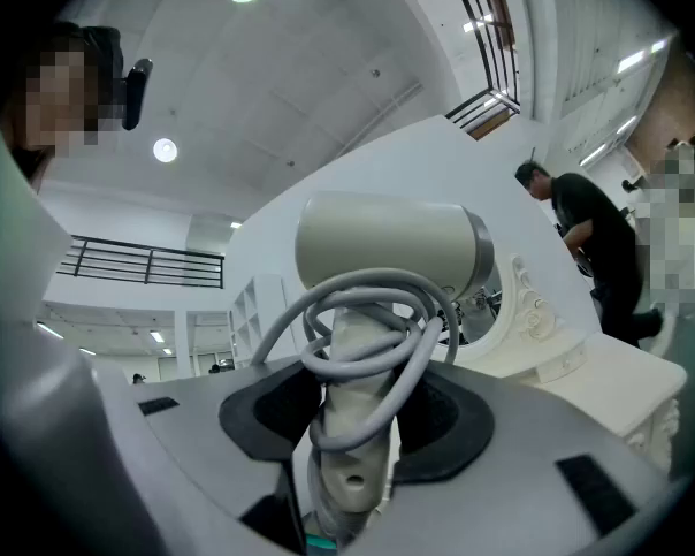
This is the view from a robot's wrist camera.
<question>What is the direct line distance between the barrel at (x=384, y=242) and the handle at (x=351, y=416), in m? Leave out the unit.</question>
<answer>0.097</answer>
<question>What is the direct line distance between the point at (x=308, y=154) and the point at (x=509, y=348), in m? Leave out the unit.</question>
<answer>5.345</answer>
<question>What is the direct line distance between the point at (x=450, y=368) and the point at (x=283, y=213), in m? Leave out the unit.</question>
<answer>1.879</answer>
<question>What is the direct line distance between the point at (x=325, y=207) and the point at (x=206, y=366), in m? Leave out the unit.</question>
<answer>5.907</answer>
<question>Need depth of the handle at (x=351, y=416) from the camera. (in m) Leave out the unit.</question>
<answer>0.079</answer>
<question>Depth to the point at (x=283, y=213), please. (in m) Leave out the unit.</question>
<answer>1.665</answer>
<question>the depth at the barrel at (x=384, y=242), in m? Leave out the unit.</question>
<answer>0.095</answer>
<question>farther from camera: the point at (x=450, y=368) than the point at (x=509, y=348)?</question>
<answer>No</answer>
